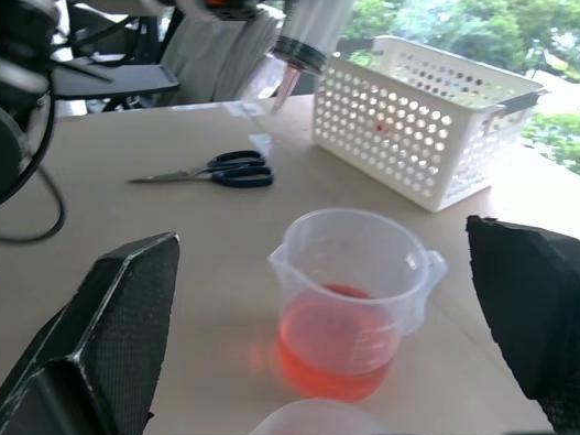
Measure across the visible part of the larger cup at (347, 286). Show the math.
Real span ~ 13.5 cm
Edge pixels: (286, 376), (392, 222)
Span in the image = sqrt((392 - 286)**2 + (376 - 222)**2) = 187 px
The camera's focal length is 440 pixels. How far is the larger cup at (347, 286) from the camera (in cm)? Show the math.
Depth = focal length * real span / span in the image = 440 * 13.5 / 187 = 31.8 cm
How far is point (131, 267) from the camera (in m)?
0.08
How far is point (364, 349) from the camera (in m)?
0.28
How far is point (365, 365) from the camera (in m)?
0.29
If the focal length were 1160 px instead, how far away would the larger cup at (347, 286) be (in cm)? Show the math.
Depth = focal length * real span / span in the image = 1160 * 13.5 / 187 = 83.7 cm
